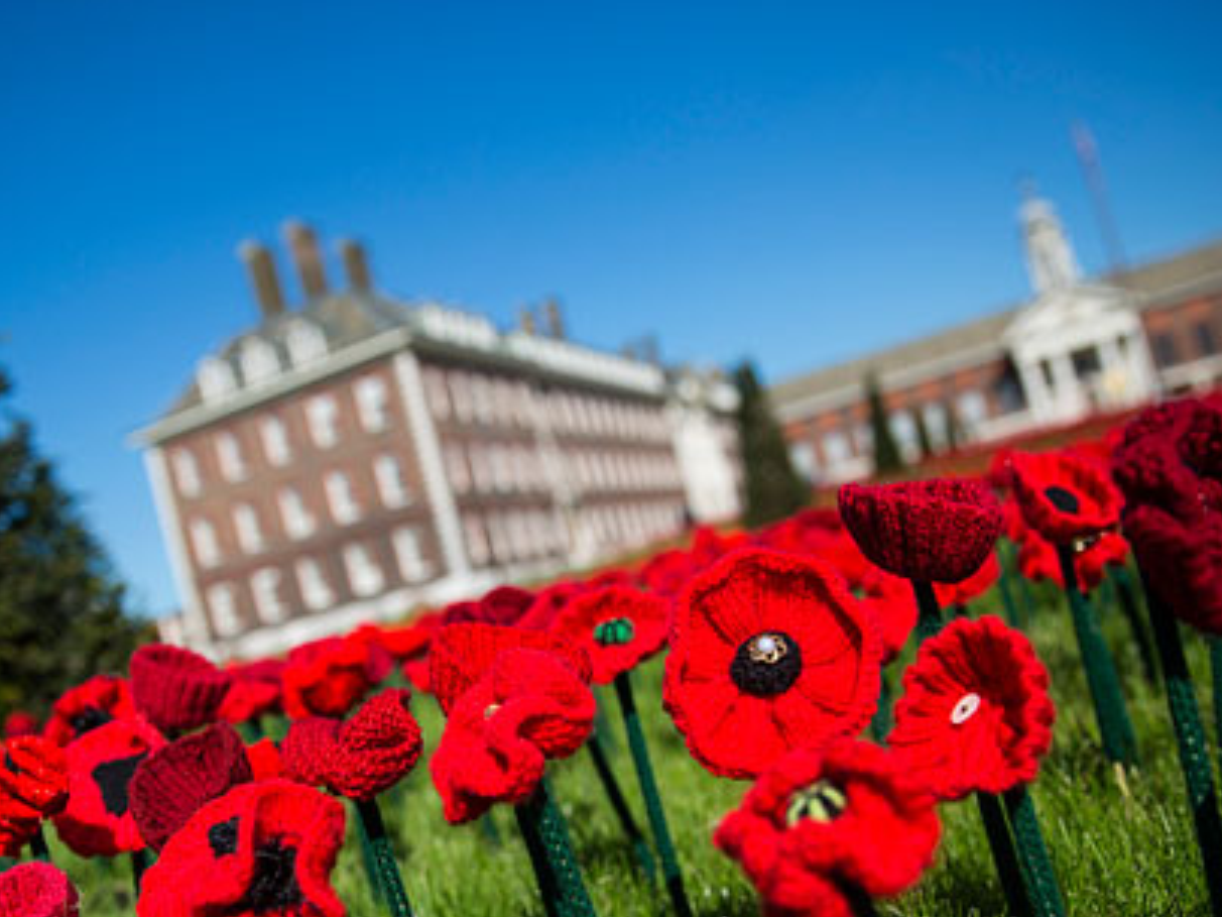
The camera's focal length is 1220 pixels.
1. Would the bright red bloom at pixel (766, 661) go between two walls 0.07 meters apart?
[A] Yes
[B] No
[B] No
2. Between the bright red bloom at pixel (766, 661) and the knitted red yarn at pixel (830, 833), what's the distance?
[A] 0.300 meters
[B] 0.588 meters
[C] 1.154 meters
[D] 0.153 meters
[D] 0.153 meters
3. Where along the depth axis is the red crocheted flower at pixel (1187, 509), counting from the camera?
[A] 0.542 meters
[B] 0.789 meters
[A] 0.542 meters
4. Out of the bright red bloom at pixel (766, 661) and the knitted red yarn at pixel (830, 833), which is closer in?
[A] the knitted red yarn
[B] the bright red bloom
[A] the knitted red yarn
